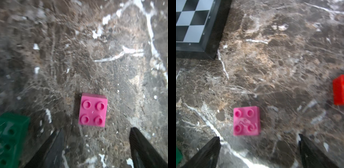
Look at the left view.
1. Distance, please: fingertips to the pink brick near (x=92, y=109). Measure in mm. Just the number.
42
